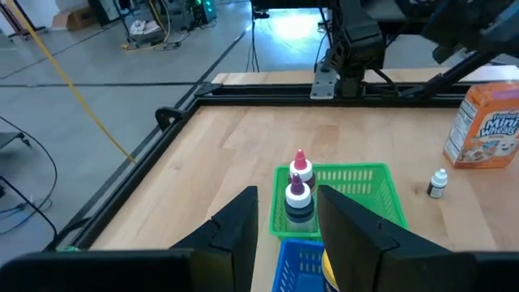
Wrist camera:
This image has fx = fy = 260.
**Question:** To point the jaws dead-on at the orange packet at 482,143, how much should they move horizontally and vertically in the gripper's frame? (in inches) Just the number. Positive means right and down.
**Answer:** [11.6, 2.4]

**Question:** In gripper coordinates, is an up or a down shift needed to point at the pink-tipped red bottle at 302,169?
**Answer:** down

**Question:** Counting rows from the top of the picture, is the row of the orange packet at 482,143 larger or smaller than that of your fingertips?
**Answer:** smaller

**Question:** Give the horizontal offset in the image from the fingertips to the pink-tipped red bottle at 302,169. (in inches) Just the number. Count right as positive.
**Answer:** 1.4

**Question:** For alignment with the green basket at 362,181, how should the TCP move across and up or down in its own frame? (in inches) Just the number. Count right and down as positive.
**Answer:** [5.1, 4.4]

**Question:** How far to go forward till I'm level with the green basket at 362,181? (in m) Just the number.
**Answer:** 0.233

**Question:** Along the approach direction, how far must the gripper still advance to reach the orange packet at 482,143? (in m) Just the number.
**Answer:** 0.245

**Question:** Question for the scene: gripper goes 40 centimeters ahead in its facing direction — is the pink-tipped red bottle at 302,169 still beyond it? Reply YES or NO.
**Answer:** NO

